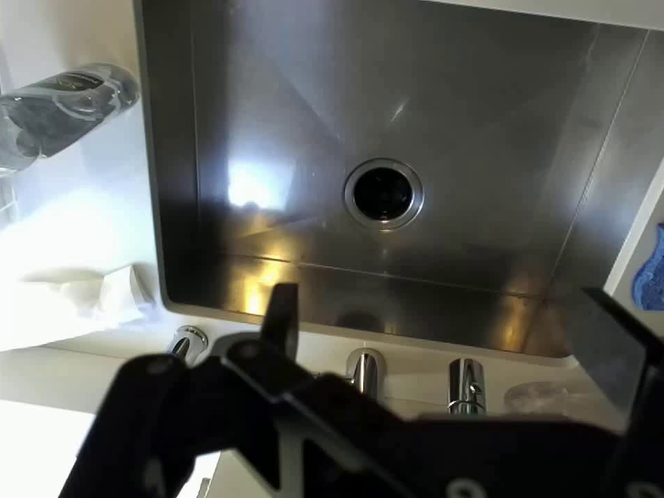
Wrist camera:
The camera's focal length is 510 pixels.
* **measured depth of the point at [593, 189]:** 709 millimeters
* **nearer to lens (the point at [412, 468] / the point at [528, 321]):** the point at [412, 468]
* **the steel basin at [480, 125] camera depth:** 693 millimeters
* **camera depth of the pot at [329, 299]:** pot not found
* **bottle position in the image:** [54, 115]
